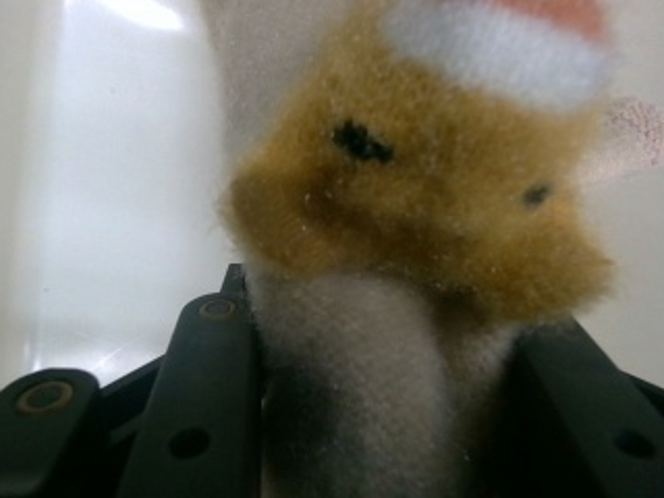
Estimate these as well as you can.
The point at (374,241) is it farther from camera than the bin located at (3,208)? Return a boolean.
False
